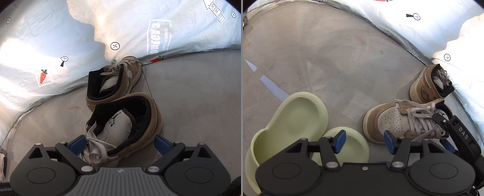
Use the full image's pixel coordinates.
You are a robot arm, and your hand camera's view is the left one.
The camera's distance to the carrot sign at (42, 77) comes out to 37 centimetres.
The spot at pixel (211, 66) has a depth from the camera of 25 centimetres.
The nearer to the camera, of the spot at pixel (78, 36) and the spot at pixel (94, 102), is the spot at pixel (94, 102).
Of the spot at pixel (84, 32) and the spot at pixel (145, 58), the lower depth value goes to the spot at pixel (84, 32).
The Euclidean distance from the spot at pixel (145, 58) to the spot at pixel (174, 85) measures 15 centimetres.
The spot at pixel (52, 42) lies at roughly 26 centimetres from the camera.
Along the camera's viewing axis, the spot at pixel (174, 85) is 26 centimetres out.
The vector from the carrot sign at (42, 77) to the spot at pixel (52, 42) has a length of 17 centimetres.
